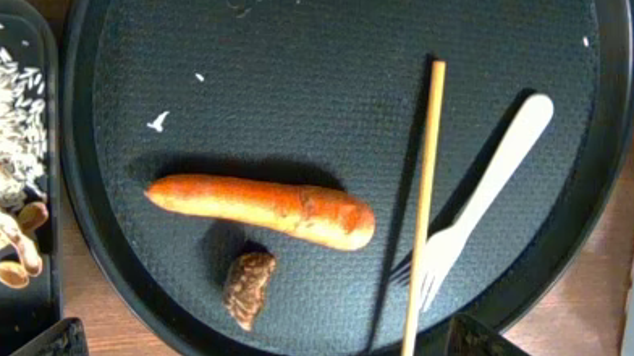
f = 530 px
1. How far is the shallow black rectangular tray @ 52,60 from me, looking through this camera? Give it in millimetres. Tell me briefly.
Looking through the camera, the shallow black rectangular tray @ 52,60 is about 237 mm away.
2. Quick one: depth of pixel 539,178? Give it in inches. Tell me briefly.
In camera coordinates, pixel 539,178 has a depth of 14.9 in.
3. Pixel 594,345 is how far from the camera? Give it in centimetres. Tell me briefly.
In this image, the depth of pixel 594,345 is roughly 45.2 cm.
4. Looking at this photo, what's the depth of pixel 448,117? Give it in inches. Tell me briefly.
In camera coordinates, pixel 448,117 has a depth of 13.3 in.
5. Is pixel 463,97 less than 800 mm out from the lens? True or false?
True
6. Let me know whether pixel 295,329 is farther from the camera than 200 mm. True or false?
True
